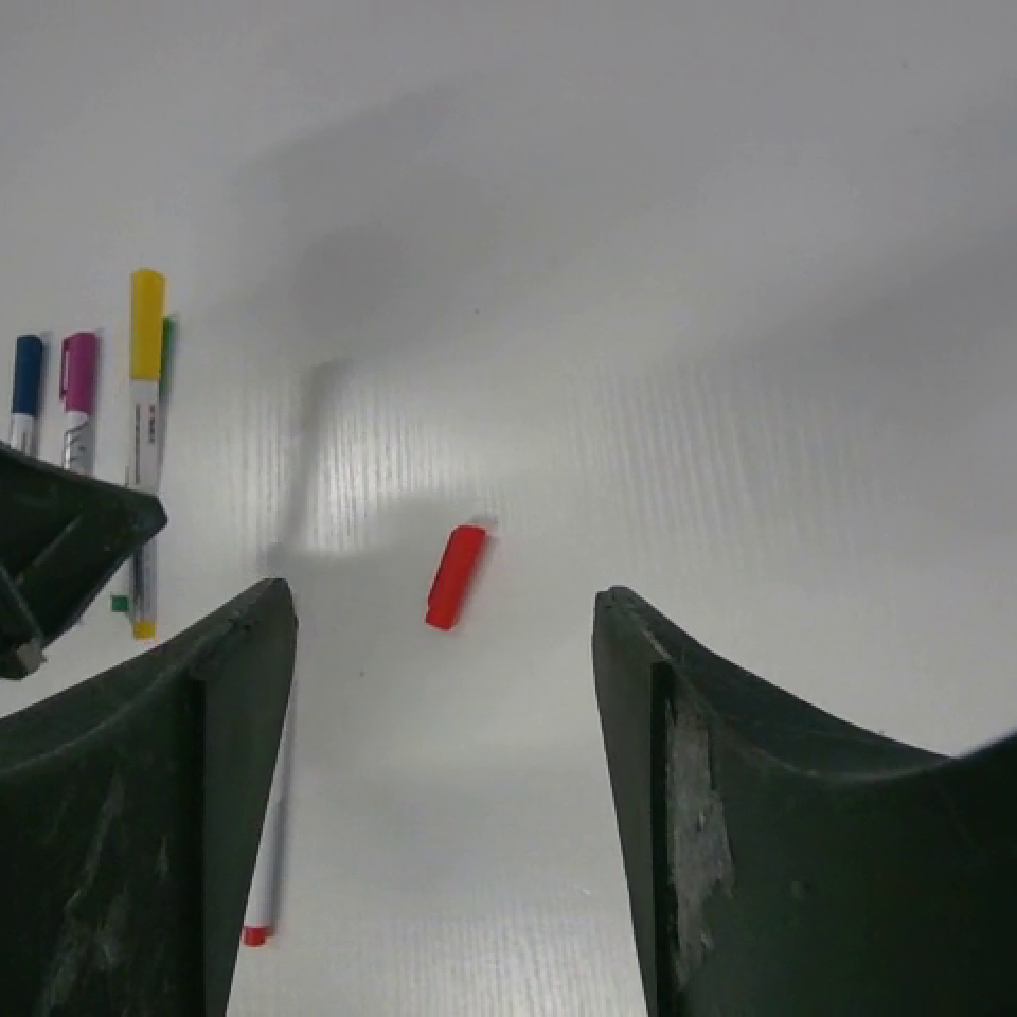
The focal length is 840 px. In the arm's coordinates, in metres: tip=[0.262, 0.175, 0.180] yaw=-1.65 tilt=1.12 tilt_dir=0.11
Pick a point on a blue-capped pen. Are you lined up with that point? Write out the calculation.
Blue-capped pen: at (28, 361)
Where the gripper would land if it went straight down: (633, 639)
Gap right in the picture ~ -0.298 m
Gap up in the picture ~ 0.141 m
Picture right, in the arm's axes = (cos(yaw), sin(yaw)) = (cos(-1.65), sin(-1.65)) = (-0.079, -0.997)
Picture up, in the arm's axes = (-sin(yaw), cos(yaw)) = (0.997, -0.079)
Move = gap right * picture right + gap up * picture up = -0.298 * (-0.079, -0.997) + 0.141 * (0.997, -0.079) = (0.164, 0.286) m
New position = tip + move = (0.262, 0.175) + (0.164, 0.286) = (0.426, 0.461) m
Length of the move = sqrt(0.164**2 + 0.286**2) = 0.330 m
Lined up (within 0.02 m)? 0.330 >= 0.02, so no
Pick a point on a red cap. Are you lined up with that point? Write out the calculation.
Red cap: at (462, 556)
Where the gripper would land if it went straight down: (633, 639)
Gap right in the picture ~ -0.063 m
Gap up in the picture ~ 0.032 m
Picture right, in the arm's axes = (cos(yaw), sin(yaw)) = (cos(-1.65), sin(-1.65)) = (-0.079, -0.997)
Picture up, in the arm's axes = (-sin(yaw), cos(yaw)) = (0.997, -0.079)
Move = gap right * picture right + gap up * picture up = -0.063 * (-0.079, -0.997) + 0.032 * (0.997, -0.079) = (0.037, 0.060) m
New position = tip + move = (0.262, 0.175) + (0.037, 0.060) = (0.299, 0.235) m
Length of the move = sqrt(0.037**2 + 0.060**2) = 0.070 m
Lined up (within 0.02 m)? 0.070 >= 0.02, so no
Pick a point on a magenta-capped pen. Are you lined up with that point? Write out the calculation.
Magenta-capped pen: at (81, 348)
Where the gripper would land if it went straight down: (633, 639)
Gap right in the picture ~ -0.264 m
Gap up in the picture ~ 0.144 m
Picture right, in the arm's axes = (cos(yaw), sin(yaw)) = (cos(-1.65), sin(-1.65)) = (-0.079, -0.997)
Picture up, in the arm's axes = (-sin(yaw), cos(yaw)) = (0.997, -0.079)
Move = gap right * picture right + gap up * picture up = -0.264 * (-0.079, -0.997) + 0.144 * (0.997, -0.079) = (0.164, 0.252) m
New position = tip + move = (0.262, 0.175) + (0.164, 0.252) = (0.426, 0.427) m
Length of the move = sqrt(0.164**2 + 0.252**2) = 0.301 m
Lined up (within 0.02 m)? 0.301 >= 0.02, so no
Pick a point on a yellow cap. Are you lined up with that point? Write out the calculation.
Yellow cap: at (147, 284)
Where the gripper would land if it went straight down: (633, 639)
Gap right in the picture ~ -0.217 m
Gap up in the picture ~ 0.165 m
Picture right, in the arm's axes = (cos(yaw), sin(yaw)) = (cos(-1.65), sin(-1.65)) = (-0.079, -0.997)
Picture up, in the arm's axes = (-sin(yaw), cos(yaw)) = (0.997, -0.079)
Move = gap right * picture right + gap up * picture up = -0.217 * (-0.079, -0.997) + 0.165 * (0.997, -0.079) = (0.182, 0.203) m
New position = tip + move = (0.262, 0.175) + (0.182, 0.203) = (0.444, 0.378) m
Length of the move = sqrt(0.182**2 + 0.203**2) = 0.273 m
Lined up (within 0.02 m)? 0.273 >= 0.02, so no
